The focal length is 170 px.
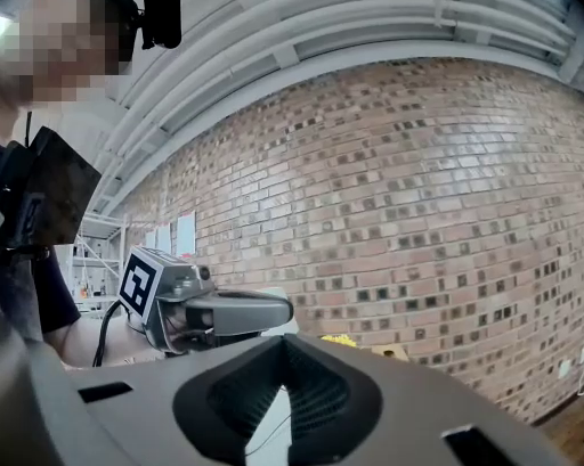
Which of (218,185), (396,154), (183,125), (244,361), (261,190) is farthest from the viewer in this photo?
(183,125)

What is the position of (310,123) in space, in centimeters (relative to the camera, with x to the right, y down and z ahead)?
(10.5, -60.0, 86.2)

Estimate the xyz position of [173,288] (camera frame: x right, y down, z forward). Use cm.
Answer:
(-11.7, 5.4, 14.4)

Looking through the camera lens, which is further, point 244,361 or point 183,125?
point 183,125

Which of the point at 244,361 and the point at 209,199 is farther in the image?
the point at 209,199

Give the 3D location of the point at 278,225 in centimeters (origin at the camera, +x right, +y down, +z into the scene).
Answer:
(-6.2, -3.8, 81.2)

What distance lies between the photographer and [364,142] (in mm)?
735

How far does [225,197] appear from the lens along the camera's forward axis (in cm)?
97.7

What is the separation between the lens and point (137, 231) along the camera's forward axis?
4.616 feet

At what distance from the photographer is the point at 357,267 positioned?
0.65 m

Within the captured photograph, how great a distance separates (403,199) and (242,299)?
2.356 ft

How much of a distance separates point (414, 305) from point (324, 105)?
3.542 feet

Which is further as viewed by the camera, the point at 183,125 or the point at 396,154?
the point at 183,125

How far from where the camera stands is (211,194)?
1031 millimetres

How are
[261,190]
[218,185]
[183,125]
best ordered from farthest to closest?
[183,125]
[218,185]
[261,190]

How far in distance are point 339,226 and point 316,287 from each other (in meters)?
0.28

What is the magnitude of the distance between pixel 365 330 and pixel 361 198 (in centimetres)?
53.8

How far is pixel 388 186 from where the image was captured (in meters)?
0.66

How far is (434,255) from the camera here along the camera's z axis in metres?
0.55

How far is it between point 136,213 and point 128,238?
310 millimetres

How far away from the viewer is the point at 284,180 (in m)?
0.85

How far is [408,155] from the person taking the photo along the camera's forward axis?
0.65 meters

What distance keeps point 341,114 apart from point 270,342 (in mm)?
1037
